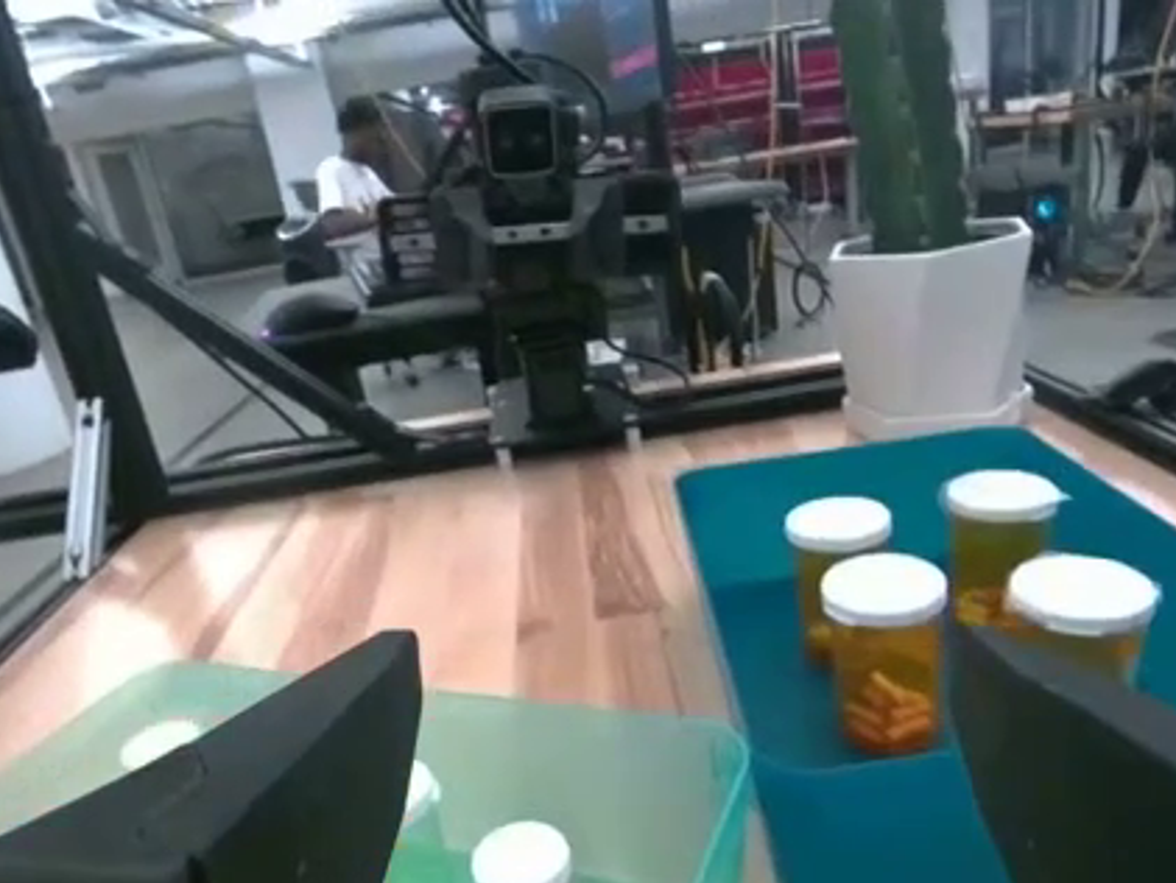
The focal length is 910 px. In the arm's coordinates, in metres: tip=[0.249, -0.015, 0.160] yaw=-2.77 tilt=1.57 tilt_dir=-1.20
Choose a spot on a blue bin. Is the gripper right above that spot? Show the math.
Blue bin: at (884, 850)
Going straight down, the gripper lands: below the picture
Error right in the picture ≈ 0.059 m
Error up in the picture ≈ 0.120 m
Picture right, in the arm's axes = (cos(yaw), sin(yaw)) = (cos(-2.77), sin(-2.77)) = (-0.932, -0.363)
Picture up, in the arm's axes = (-sin(yaw), cos(yaw)) = (0.363, -0.932)
Move = error right * picture right + error up * picture up = 0.059 * (-0.932, -0.363) + 0.120 * (0.363, -0.932) = (-0.011, -0.133) m
New position = tip + move = (0.249, -0.015) + (-0.011, -0.133) = (0.238, -0.148) m
Length of the move = sqrt((-0.011)^2 + (-0.133)^2) = 0.133 m
Lined up (within 0.02 m)? 0.133 >= 0.02, so no
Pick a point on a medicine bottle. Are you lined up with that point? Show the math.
Medicine bottle: at (884, 588)
Going straight down, the gripper lands: below the picture
Error right in the picture ≈ 0.087 m
Error up in the picture ≈ 0.211 m
Picture right, in the arm's axes = (cos(yaw), sin(yaw)) = (cos(-2.77), sin(-2.77)) = (-0.932, -0.363)
Picture up, in the arm's axes = (-sin(yaw), cos(yaw)) = (0.363, -0.932)
Move = error right * picture right + error up * picture up = 0.087 * (-0.932, -0.363) + 0.211 * (0.363, -0.932) = (-0.004, -0.228) m
New position = tip + move = (0.249, -0.015) + (-0.004, -0.228) = (0.245, -0.243) m
Length of the move = sqrt((-0.004)^2 + (-0.228)^2) = 0.228 m
Lined up (within 0.02 m)? 0.228 >= 0.02, so no
